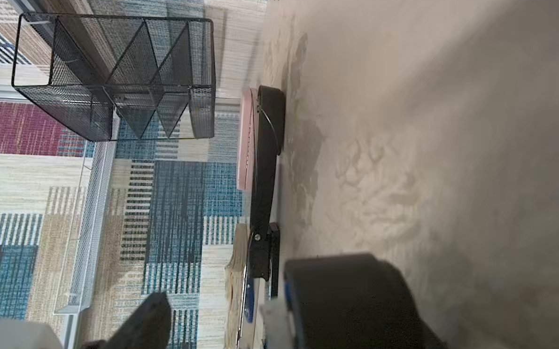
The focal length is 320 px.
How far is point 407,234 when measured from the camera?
116mm

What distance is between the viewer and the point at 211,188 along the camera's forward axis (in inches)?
35.60

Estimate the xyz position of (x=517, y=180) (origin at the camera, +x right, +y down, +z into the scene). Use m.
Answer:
(0.053, 0.001, 0.073)

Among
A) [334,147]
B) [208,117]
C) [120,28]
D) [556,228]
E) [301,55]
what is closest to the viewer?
[556,228]

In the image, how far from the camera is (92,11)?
54.3 centimetres

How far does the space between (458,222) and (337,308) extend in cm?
4.3

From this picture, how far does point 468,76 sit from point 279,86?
0.900 feet

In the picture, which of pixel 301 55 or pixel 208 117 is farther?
pixel 208 117

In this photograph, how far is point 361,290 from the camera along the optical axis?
0.251 feet

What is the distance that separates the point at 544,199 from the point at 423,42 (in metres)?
0.058

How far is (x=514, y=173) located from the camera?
74 mm

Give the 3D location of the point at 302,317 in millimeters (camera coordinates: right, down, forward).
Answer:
(5, 28, 72)

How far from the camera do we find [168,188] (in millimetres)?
882

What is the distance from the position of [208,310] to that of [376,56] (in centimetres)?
84.2

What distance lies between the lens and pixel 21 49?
0.490m

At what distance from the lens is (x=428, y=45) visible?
100 millimetres

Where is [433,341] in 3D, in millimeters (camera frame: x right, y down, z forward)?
(35, 35, 79)

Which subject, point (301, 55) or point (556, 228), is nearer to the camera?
point (556, 228)

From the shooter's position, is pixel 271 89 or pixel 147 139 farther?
pixel 147 139

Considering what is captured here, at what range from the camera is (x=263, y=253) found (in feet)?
1.115

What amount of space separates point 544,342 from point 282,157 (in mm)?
265

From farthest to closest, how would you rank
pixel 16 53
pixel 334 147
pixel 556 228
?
pixel 16 53
pixel 334 147
pixel 556 228
